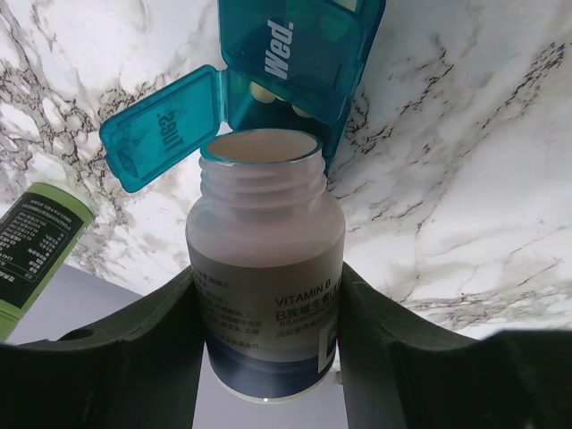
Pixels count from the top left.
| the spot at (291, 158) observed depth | 9 cm |
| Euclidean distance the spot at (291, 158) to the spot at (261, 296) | 4 cm |
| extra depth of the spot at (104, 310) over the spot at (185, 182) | 26 cm |
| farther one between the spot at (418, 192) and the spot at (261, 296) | the spot at (418, 192) |
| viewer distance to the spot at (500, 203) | 14 cm |
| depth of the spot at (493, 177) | 13 cm |
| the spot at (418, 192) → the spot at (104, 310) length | 45 cm |
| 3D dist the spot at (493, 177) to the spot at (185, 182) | 15 cm |
